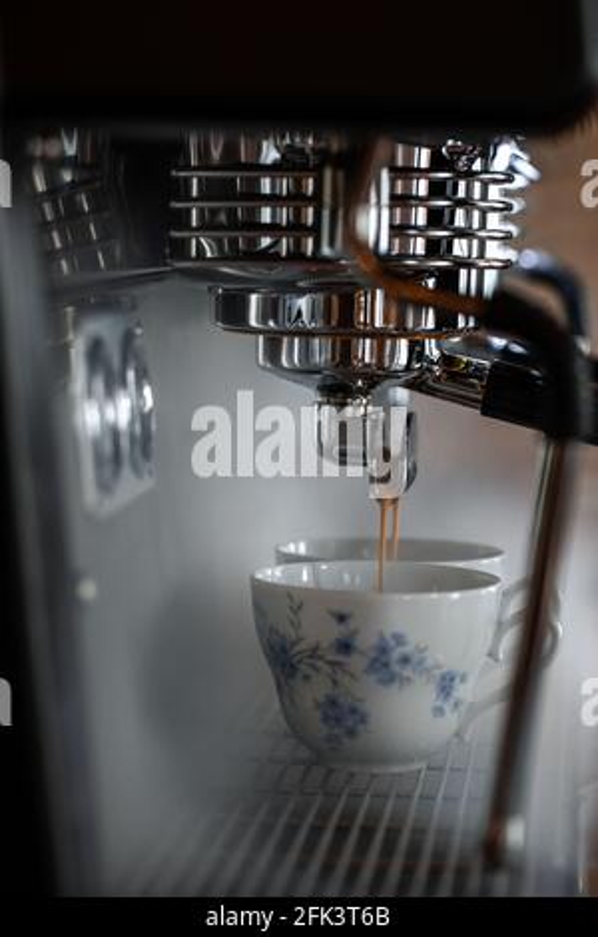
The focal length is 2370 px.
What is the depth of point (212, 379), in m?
0.79
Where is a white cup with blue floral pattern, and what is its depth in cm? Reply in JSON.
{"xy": [379, 654], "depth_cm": 72.3}
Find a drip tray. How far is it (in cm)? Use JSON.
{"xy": [333, 828], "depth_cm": 68.2}
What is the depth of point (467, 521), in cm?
98.7
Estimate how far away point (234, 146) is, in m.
0.66
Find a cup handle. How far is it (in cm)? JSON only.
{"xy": [507, 658], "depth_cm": 80.7}
